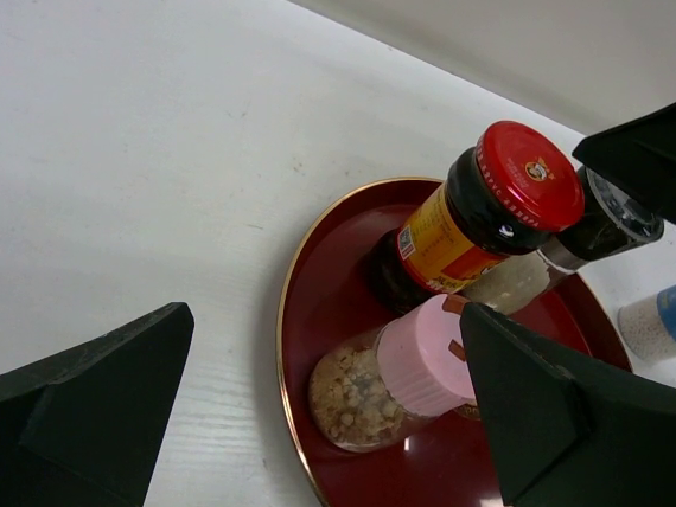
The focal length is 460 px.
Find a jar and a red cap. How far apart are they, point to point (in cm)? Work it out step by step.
Jar: at (509, 193), depth ≈ 21.7 cm
Red cap: at (525, 169), depth ≈ 22.9 cm
Gap in the image plane ≈ 1.9 cm
Depth gap = 22.9 - 21.7 = 1.2 cm
Total distance = √(gap in the image plane² + depth gap²) = √(1.9² + 1.2²) = 2.2 cm
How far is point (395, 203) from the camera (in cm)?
37.0
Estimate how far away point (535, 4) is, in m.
0.48
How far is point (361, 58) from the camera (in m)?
0.46
